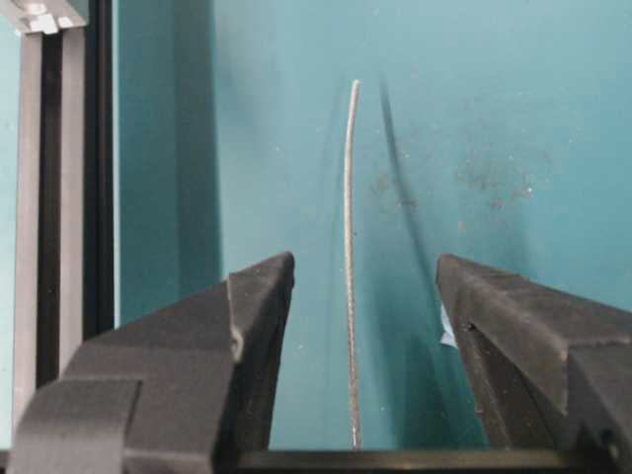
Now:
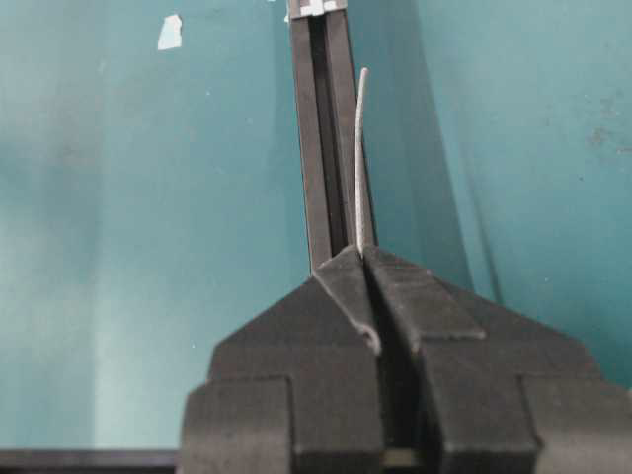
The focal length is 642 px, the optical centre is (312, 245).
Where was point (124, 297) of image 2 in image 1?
out of view
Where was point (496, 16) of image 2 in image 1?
[296, 15]
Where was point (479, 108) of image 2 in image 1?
[261, 135]
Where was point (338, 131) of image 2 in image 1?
[61, 194]
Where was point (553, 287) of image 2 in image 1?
[307, 357]
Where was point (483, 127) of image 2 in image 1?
[262, 160]
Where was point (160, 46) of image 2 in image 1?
out of view
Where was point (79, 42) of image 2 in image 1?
out of view
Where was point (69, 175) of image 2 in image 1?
out of view
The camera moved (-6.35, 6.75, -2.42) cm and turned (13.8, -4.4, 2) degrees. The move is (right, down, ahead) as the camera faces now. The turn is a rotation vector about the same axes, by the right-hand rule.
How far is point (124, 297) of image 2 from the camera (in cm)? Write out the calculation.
In image 1: out of view, so can't triangulate
Estimated depth ≈ 23.7 cm
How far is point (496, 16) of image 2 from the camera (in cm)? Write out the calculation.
In image 1: (296, 15)
Lens distortion: small
Without the rotation = (296, 15) rotated by (-13.8, 4.4, -2) degrees = (340, 178)
Parallax in y = 178 - 16 = 162 px
Pixels from centre = 178 - 245 = -67 px
Depth = (focal length × move down - pixels from centre × move ahead) / parallax = (642 × 6.75 - (-67) × (-2.42)) / 162 = (4333.5 - 162.14) / 162 = 4171.36 / 162 = 25.7 cm
